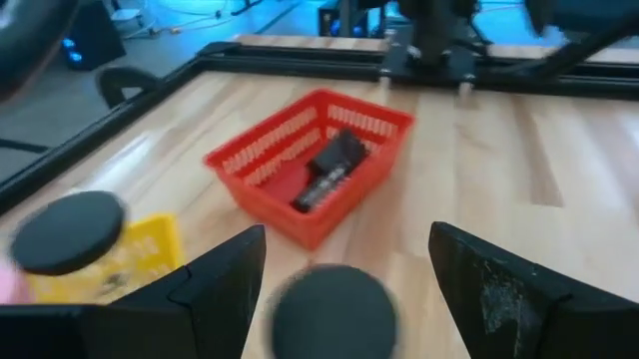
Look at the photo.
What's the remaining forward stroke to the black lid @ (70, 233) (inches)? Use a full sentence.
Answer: Along where the gripper points, the separation between its tips and the black lid @ (70, 233) is 1.1 inches.
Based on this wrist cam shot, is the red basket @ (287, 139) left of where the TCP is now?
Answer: yep
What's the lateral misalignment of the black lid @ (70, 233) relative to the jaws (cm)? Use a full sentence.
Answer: I need to move sideways to line up with the black lid @ (70, 233), and the move is 12.1 centimeters left.
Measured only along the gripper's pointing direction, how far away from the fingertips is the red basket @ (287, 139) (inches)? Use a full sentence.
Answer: Only counting the approach direction, the red basket @ (287, 139) is forward of the fingertip plane by 8.7 inches.
